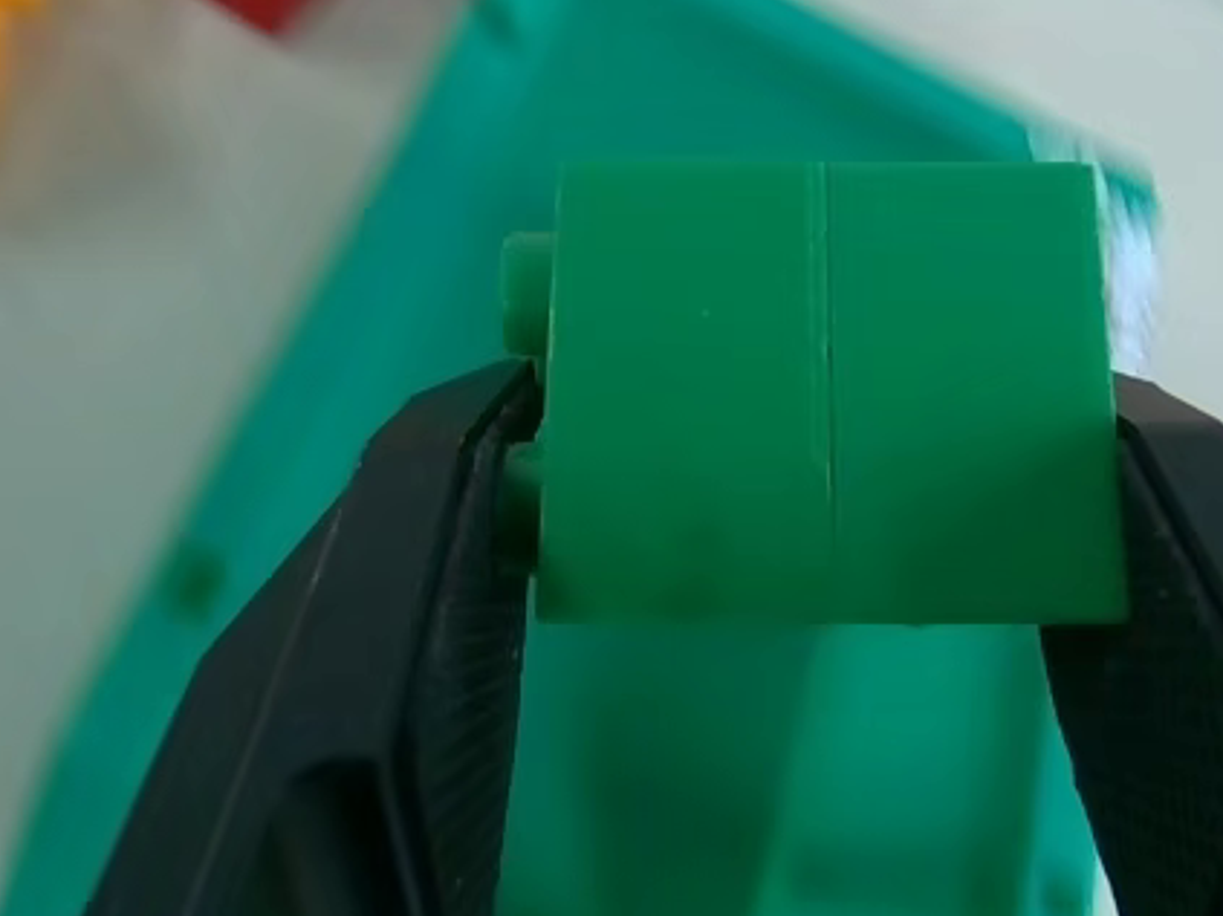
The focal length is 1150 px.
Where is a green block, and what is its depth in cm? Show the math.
Location: (970, 313)
Endpoints: (969, 165), (981, 622)
Size in pixels = √((981 - 969)² + (622 - 165)²) = 457 px
Real size ≈ 3.3 cm
Depth = focal length · real size / size in pixels = 1150 · 3.3 / 457 = 8.3 cm
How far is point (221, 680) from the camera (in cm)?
6.2
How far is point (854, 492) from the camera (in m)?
0.08
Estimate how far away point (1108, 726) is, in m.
0.08
